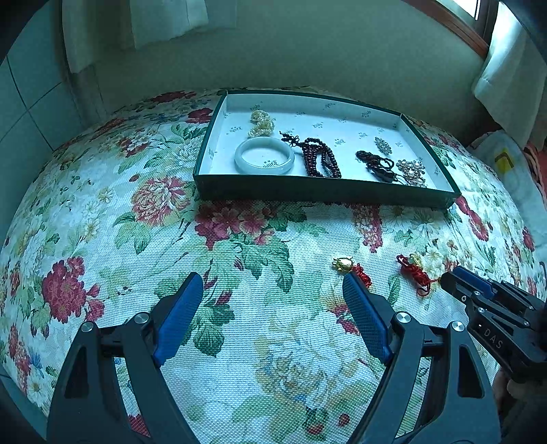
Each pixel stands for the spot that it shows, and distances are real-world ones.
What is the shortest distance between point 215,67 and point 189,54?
8.2 cm

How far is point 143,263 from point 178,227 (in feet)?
0.157

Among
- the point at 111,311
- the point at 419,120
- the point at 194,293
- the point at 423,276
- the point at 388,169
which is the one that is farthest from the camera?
the point at 419,120

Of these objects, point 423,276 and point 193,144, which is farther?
point 193,144

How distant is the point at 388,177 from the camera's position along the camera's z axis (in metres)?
0.230

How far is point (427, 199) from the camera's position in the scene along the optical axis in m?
0.209

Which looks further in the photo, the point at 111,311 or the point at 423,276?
the point at 423,276

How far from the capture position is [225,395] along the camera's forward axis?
0.107 m

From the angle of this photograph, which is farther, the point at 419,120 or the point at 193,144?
the point at 419,120

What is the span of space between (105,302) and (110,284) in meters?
0.018

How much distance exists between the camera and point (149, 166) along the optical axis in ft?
0.751

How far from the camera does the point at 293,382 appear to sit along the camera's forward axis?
11.7 centimetres

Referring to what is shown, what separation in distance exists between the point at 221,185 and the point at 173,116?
0.267 m

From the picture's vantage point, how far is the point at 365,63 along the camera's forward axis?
406mm

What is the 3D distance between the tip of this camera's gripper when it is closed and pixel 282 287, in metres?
0.035

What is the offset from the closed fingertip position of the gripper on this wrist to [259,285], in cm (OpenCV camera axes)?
(-1.0, 1.6, 2.9)

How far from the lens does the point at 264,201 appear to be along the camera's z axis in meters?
0.207

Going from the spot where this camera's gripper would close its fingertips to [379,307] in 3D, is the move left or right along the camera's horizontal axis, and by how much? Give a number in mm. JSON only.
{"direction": "right", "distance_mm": 47}

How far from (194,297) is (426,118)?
80.4 centimetres

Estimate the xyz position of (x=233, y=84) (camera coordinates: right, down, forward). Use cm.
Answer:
(-10.1, -34.4, 44.5)

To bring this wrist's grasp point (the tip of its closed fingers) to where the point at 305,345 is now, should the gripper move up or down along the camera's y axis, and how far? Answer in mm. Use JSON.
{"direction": "down", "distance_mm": 57}

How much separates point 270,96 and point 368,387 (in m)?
0.392

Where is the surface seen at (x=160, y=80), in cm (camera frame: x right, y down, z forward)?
(-29.6, -36.6, 40.3)

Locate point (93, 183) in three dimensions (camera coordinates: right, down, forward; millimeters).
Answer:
(-248, -51, 209)

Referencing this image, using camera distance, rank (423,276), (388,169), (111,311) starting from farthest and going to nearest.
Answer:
(388,169) > (423,276) > (111,311)

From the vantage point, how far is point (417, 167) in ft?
0.802

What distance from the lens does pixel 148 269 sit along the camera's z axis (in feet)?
0.513
